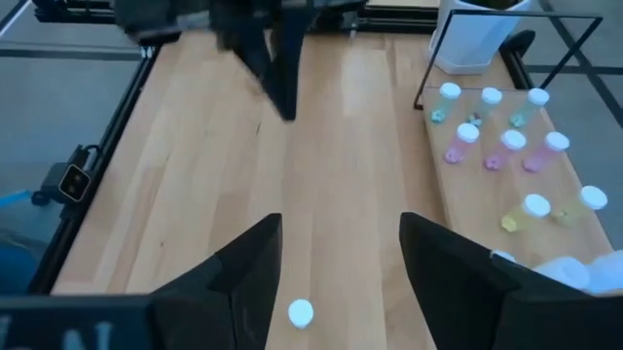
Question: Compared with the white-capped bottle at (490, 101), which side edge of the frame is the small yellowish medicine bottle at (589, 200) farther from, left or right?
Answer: left

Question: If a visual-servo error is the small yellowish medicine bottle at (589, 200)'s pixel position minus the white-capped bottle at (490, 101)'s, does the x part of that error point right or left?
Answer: right

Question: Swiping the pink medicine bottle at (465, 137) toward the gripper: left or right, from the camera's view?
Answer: left

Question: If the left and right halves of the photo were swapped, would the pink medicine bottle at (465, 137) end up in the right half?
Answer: no

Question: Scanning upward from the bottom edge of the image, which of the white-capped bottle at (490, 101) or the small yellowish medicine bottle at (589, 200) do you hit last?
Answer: the white-capped bottle

